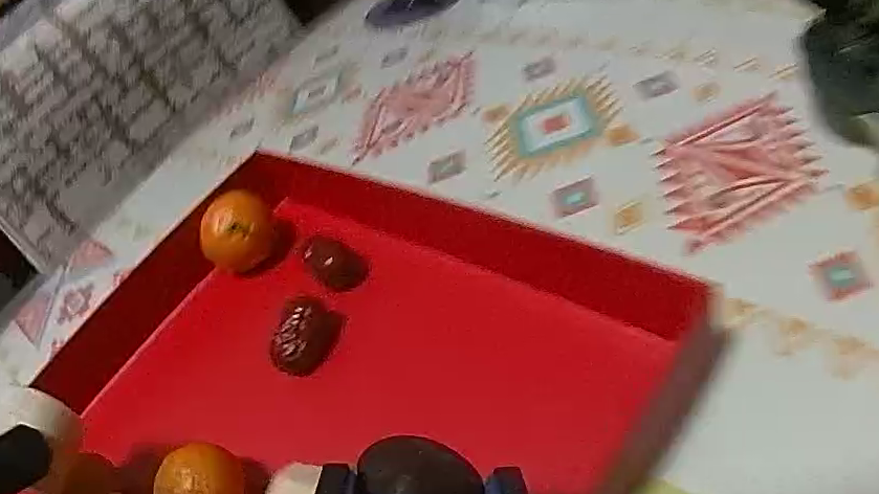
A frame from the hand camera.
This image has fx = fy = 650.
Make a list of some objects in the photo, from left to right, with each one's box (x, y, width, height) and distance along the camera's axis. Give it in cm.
1. orange tangerine: [199, 190, 77, 83], 27.8 cm
2. dried red date: [270, 296, 68, 80], 23.8 cm
3. dried red date: [302, 235, 65, 57], 25.8 cm

